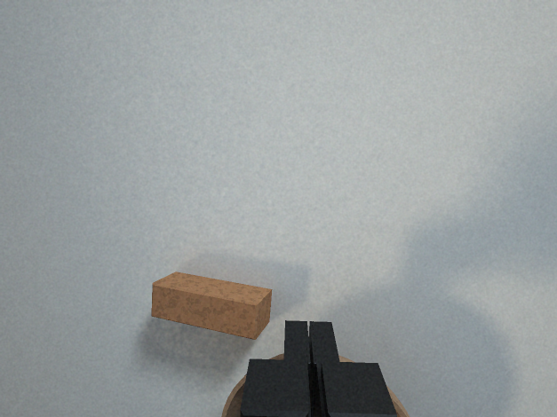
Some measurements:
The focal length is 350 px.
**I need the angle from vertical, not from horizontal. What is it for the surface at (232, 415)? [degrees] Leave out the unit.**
13

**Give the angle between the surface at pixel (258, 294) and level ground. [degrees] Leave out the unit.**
90

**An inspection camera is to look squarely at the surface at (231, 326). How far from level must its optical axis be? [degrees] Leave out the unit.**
90

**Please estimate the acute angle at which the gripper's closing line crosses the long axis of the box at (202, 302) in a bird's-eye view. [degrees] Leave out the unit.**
3

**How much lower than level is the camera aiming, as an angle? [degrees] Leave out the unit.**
72

